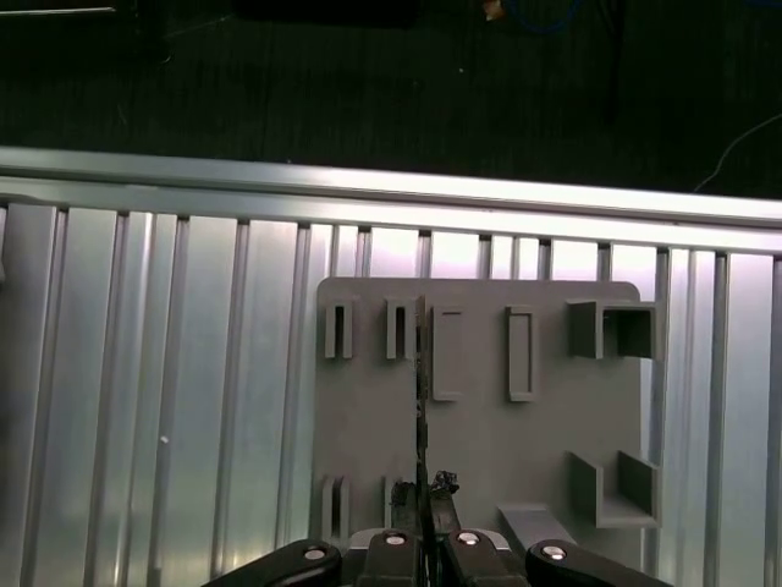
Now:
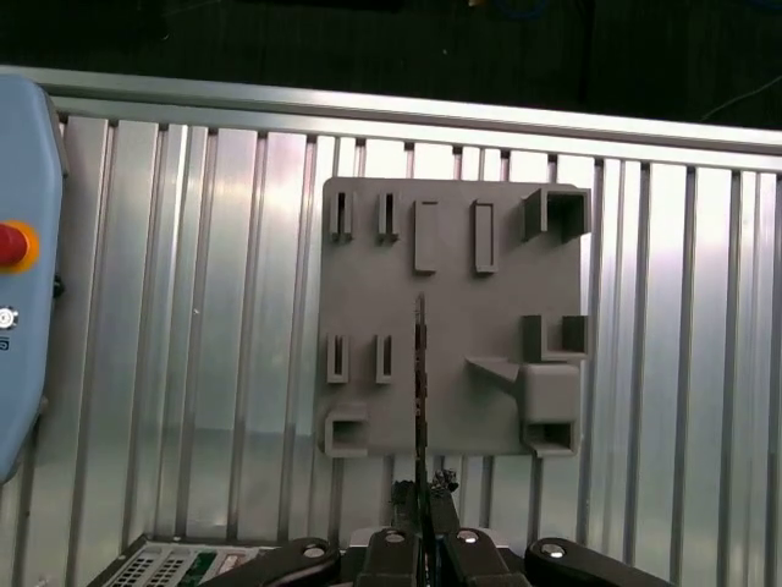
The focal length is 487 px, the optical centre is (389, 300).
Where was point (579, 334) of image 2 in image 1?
[645, 491]
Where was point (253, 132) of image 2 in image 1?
[232, 220]
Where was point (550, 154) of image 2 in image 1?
[601, 242]
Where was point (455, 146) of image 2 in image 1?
[482, 234]
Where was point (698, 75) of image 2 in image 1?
[736, 92]
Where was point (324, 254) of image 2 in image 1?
[319, 375]
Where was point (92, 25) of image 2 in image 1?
[91, 48]
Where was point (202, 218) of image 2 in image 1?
[170, 326]
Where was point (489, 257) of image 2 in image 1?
[526, 382]
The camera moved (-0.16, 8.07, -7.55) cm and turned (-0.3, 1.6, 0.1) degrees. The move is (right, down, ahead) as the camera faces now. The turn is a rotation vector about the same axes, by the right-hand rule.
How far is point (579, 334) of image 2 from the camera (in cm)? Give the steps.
Same point in image 1: (645, 491)
Lens distortion: small
Without the rotation = (645, 491) rotated by (0.3, -1.6, -0.1) degrees = (628, 485)
Disparity in y = 485 - 334 = 151 px
Pixels from centre = 485 - 300 = 185 px
Depth = (focal length · move down - pixels from centre · move ahead) / disparity = (487 · 8.07 - 185 · (-7.55)) / 151 = (3930.09 - (-1396.75)) / 151 = 5326.84 / 151 = 35.3 cm
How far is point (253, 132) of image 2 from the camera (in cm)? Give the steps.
Same point in image 1: (232, 220)
Lens distortion: small
Without the rotation = (232, 220) rotated by (0.3, -1.6, -0.1) degrees = (217, 217)
Disparity in y = 217 - 132 = 85 px
Pixels from centre = 217 - 300 = -83 px
Depth = (focal length · move down - pixels from centre · move ahead) / disparity = (487 · 8.07 - (-83) · (-7.55)) / 85 = (3930.09 - 626.65) / 85 = 3303.44 / 85 = 38.9 cm
